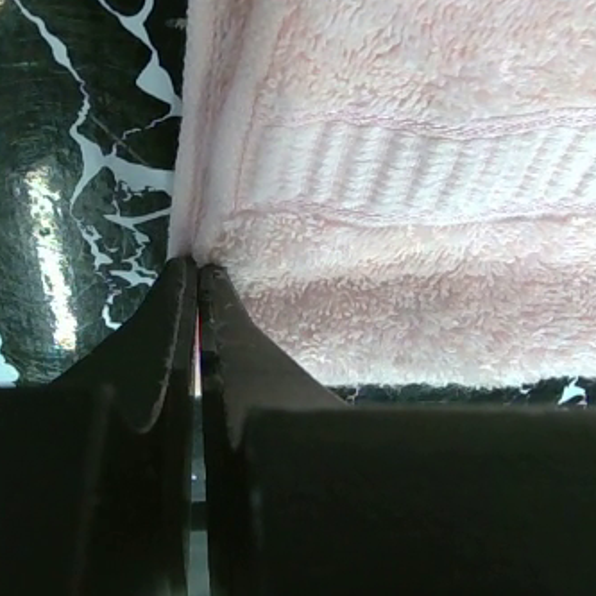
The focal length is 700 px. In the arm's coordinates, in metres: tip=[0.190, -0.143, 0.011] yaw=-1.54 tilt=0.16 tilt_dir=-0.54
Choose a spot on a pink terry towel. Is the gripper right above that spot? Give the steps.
Pink terry towel: at (478, 160)
Where the gripper would land: (198, 272)
Offset right in the image ≈ 0.053 m
Offset up in the image ≈ 0.031 m
Image right, in the arm's axes = (cos(yaw), sin(yaw)) = (cos(-1.54), sin(-1.54)) = (0.031, -1.000)
Image up, in the arm's axes = (-sin(yaw), cos(yaw)) = (1.000, 0.031)
Move = offset right × image right + offset up × image up = 0.053 × (0.031, -1.000) + 0.031 × (1.000, 0.031) = (0.033, -0.052) m
New position = tip + move = (0.190, -0.143) + (0.033, -0.052) = (0.223, -0.195) m
Length of the move = √(0.033² + (-0.052)²) = 0.062 m
Lined up (within 0.02 m)? 0.062 ≥ 0.02, so no
